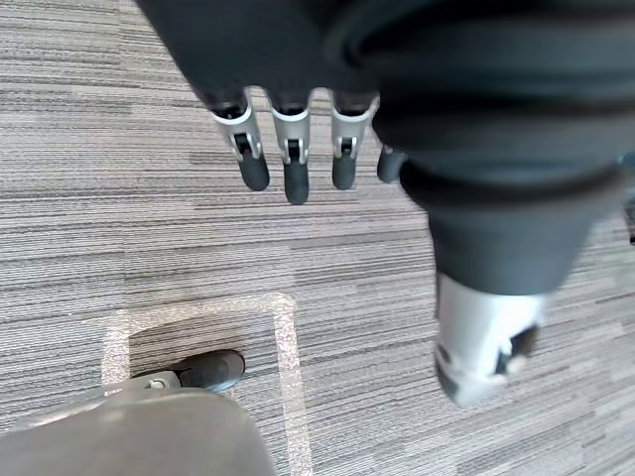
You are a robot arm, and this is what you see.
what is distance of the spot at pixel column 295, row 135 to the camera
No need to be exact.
Approximately 5 inches
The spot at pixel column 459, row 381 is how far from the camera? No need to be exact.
Approximately 4 inches
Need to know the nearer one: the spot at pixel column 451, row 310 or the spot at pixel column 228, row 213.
The spot at pixel column 451, row 310
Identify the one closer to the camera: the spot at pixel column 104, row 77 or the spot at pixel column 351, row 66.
The spot at pixel column 351, row 66
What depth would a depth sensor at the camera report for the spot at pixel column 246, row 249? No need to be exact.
Approximately 23 inches
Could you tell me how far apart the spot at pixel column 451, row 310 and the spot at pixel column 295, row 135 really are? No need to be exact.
Approximately 4 inches
